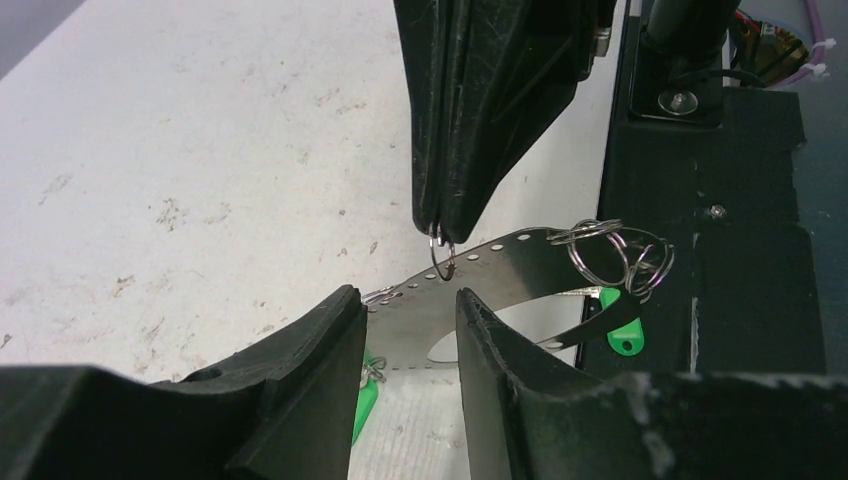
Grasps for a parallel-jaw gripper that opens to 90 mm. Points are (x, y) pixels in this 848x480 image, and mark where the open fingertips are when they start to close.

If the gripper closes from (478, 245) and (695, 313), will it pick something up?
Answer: Yes

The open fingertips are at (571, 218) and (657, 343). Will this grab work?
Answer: Yes

